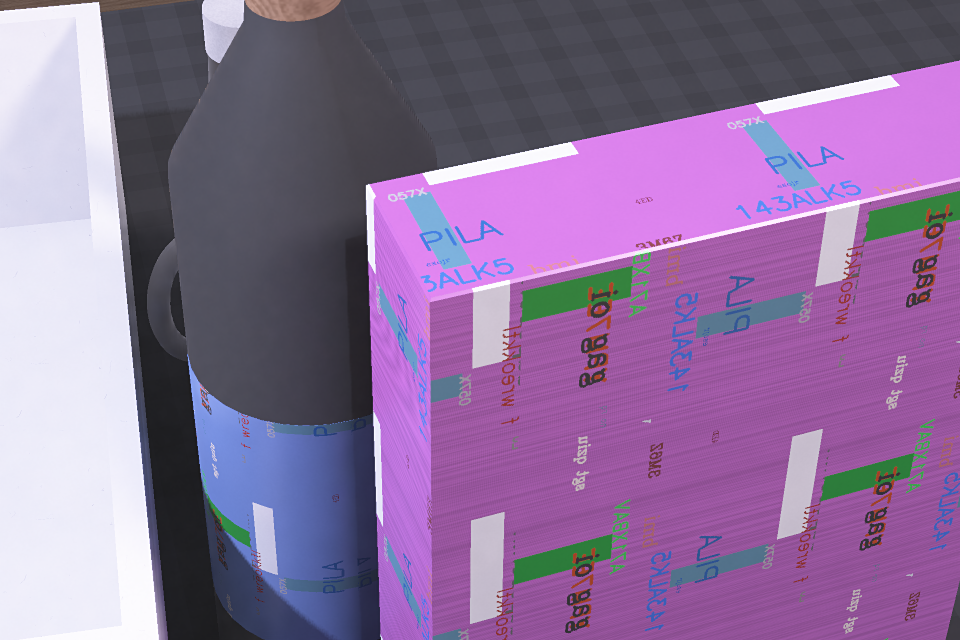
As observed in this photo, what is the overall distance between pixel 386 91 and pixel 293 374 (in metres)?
0.098

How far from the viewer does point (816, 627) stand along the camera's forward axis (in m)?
0.708

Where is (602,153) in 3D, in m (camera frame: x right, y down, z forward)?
(0.036, -0.049, 0.600)

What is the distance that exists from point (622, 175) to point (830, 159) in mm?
63

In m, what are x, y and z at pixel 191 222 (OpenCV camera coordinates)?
(-0.092, -0.031, 0.642)

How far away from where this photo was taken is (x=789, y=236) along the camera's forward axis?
581 mm

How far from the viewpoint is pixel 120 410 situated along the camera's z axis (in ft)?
2.407

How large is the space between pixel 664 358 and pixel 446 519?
81 millimetres

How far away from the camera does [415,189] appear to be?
0.585 metres

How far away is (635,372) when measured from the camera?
59.4 cm

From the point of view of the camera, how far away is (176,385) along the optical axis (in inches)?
36.32

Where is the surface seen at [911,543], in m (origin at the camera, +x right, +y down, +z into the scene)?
(0.149, 0.077, 0.697)

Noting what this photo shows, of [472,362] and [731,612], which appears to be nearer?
[472,362]

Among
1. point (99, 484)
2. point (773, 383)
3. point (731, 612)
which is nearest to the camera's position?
point (773, 383)

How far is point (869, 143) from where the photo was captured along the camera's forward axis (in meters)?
0.605

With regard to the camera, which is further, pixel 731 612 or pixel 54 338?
pixel 54 338

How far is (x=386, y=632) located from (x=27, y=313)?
330 mm

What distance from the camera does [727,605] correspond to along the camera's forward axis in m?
0.681

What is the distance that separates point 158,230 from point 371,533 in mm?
339

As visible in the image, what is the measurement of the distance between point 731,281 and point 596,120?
0.513 meters

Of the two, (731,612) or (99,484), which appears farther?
(99,484)

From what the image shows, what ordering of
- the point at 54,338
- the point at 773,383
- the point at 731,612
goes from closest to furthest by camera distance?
the point at 773,383
the point at 731,612
the point at 54,338

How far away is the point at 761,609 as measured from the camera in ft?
2.263
